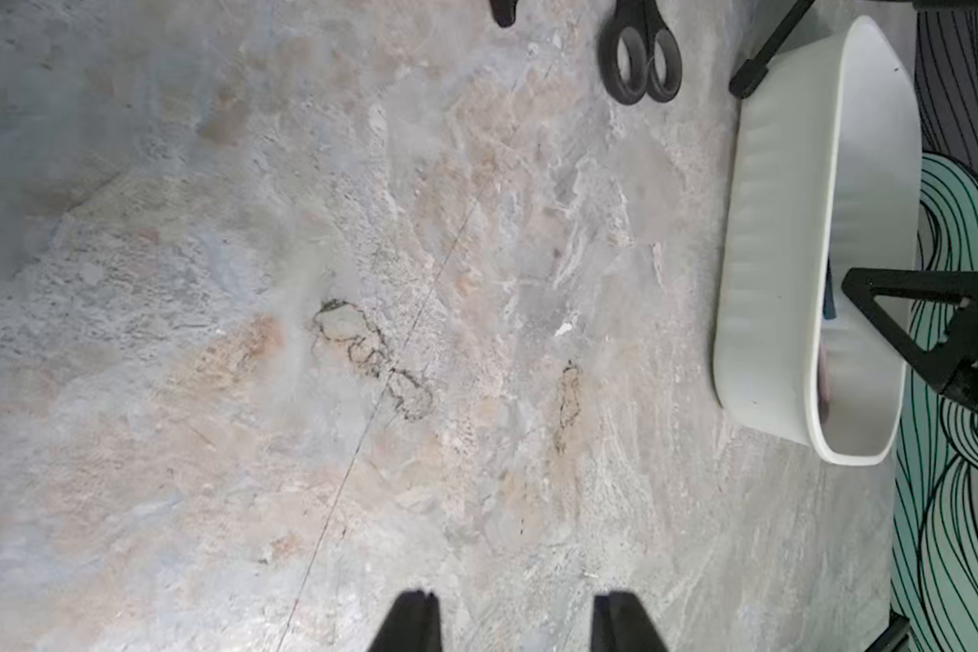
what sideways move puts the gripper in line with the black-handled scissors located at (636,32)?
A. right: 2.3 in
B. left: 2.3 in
A
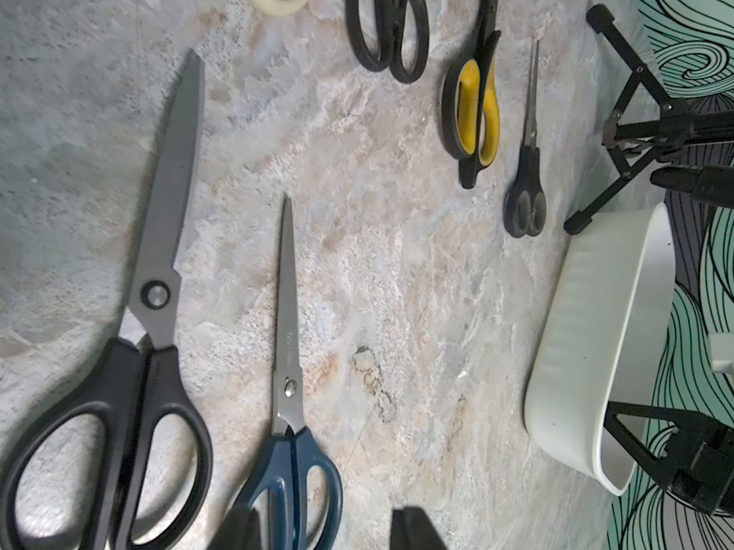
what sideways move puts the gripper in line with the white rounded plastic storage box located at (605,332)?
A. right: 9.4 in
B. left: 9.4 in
A
